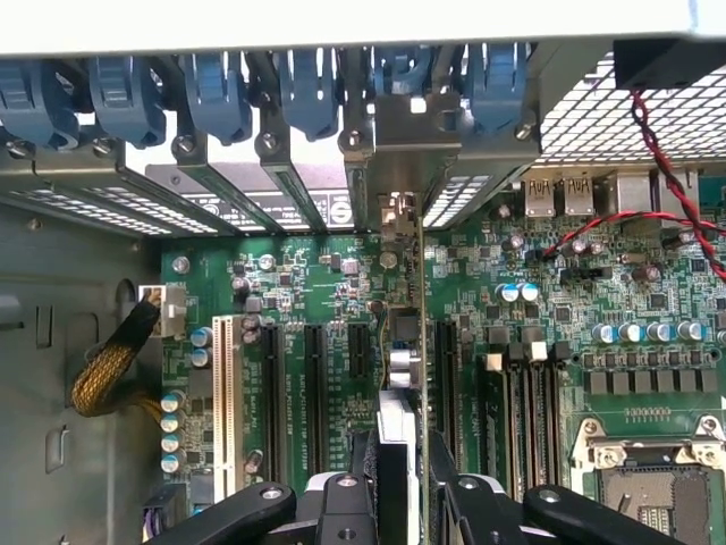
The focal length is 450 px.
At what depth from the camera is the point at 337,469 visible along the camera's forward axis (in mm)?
211

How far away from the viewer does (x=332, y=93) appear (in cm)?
9.5

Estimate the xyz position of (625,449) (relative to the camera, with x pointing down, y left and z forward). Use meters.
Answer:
(0.080, -0.123, 0.206)

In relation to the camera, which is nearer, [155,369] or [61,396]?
[61,396]

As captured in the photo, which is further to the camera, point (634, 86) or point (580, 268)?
point (580, 268)

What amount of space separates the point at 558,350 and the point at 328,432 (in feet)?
0.37

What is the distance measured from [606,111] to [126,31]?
0.419 feet

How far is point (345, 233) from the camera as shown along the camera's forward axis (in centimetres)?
21.8

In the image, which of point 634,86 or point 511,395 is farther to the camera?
point 511,395

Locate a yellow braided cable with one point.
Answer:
[109,369]

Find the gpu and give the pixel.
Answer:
(410, 352)

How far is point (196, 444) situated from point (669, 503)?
22.4 centimetres

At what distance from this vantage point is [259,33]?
0.07 m

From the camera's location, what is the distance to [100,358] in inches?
5.81

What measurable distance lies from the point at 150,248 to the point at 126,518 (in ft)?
0.40

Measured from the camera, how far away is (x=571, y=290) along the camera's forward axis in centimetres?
21.5

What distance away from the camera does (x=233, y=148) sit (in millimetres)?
108

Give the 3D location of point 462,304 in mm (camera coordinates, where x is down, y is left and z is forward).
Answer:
(13, -48, 215)

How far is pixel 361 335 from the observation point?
0.21 meters
